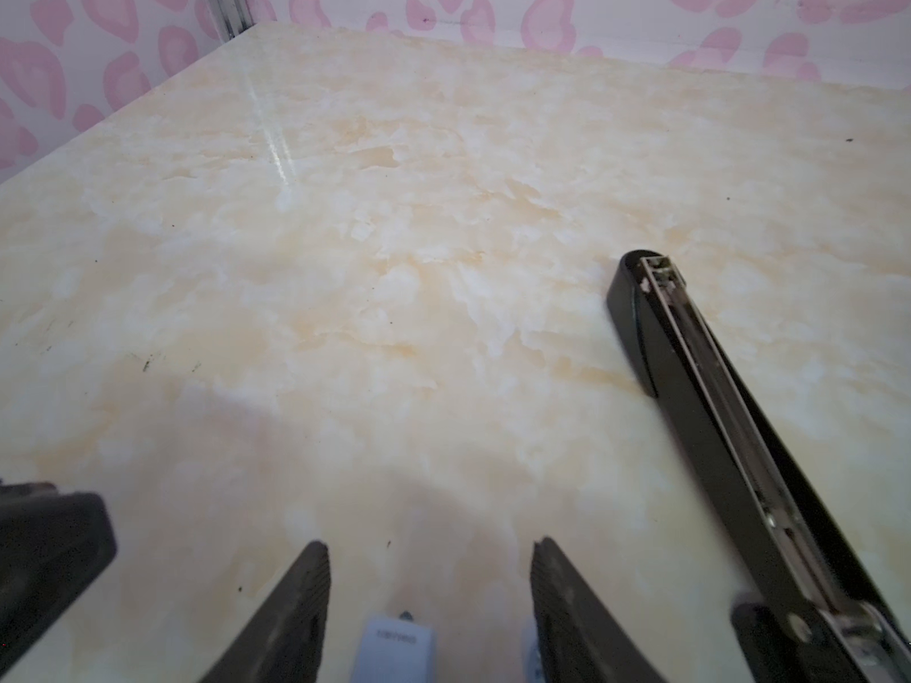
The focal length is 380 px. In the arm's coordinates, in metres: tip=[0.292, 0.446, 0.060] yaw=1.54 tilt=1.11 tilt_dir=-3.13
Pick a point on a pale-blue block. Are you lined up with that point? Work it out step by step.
Pale-blue block: at (396, 643)
Spot straight below the gripper: (434, 587)
Offset right in the image ≈ -0.010 m
Offset up in the image ≈ -0.015 m
Image right, in the arm's axes = (cos(yaw), sin(yaw)) = (cos(1.54), sin(1.54)) = (0.031, 1.000)
Image up, in the arm's axes = (-sin(yaw), cos(yaw)) = (-1.000, 0.031)
Move = offset right * image right + offset up * image up = -0.010 * (0.031, 1.000) + (-0.015) * (-1.000, 0.031) = (0.015, -0.010) m
Target = tip + move = (0.292, 0.446) + (0.015, -0.010) = (0.307, 0.436) m
Distance to move = sqrt(0.015^2 + (-0.010)^2) = 0.018 m
Lined up (within 0.02 m)? 0.018 < 0.02, so yes
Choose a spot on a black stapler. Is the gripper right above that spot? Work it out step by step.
Black stapler: at (712, 412)
Spot straight below the gripper: (434, 587)
Offset right in the image ≈ 0.104 m
Offset up in the image ≈ 0.047 m
Image right, in the arm's axes = (cos(yaw), sin(yaw)) = (cos(1.54), sin(1.54)) = (0.031, 1.000)
Image up, in the arm's axes = (-sin(yaw), cos(yaw)) = (-1.000, 0.031)
Move = offset right * image right + offset up * image up = 0.104 * (0.031, 1.000) + 0.047 * (-1.000, 0.031) = (-0.044, 0.105) m
Target = tip + move = (0.292, 0.446) + (-0.044, 0.105) = (0.248, 0.551) m
Distance to move = sqrt((-0.044)^2 + 0.105^2) = 0.114 m
Lined up (within 0.02 m)? 0.114 >= 0.02, so no
